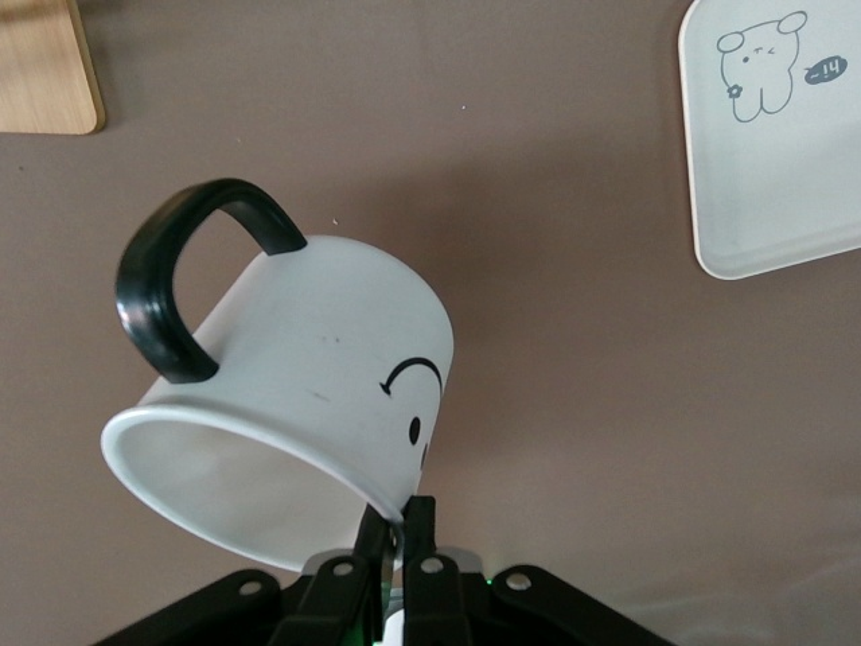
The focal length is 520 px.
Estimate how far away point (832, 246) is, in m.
0.424
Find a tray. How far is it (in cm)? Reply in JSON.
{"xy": [770, 66], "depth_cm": 36.7}
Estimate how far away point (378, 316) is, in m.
0.164
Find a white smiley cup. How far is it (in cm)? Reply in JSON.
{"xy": [285, 417], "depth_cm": 12.9}
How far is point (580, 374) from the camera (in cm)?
48.0
